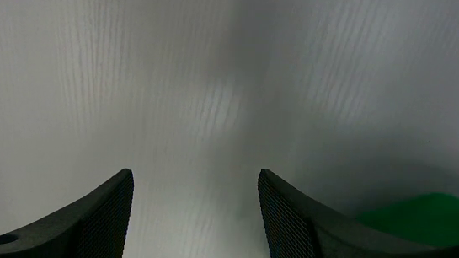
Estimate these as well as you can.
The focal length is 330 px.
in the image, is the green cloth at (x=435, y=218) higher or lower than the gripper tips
lower
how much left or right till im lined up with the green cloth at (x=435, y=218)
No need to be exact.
right 0.15 metres
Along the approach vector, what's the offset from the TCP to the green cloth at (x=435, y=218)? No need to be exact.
0.01 metres
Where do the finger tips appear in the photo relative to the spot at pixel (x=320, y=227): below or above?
above
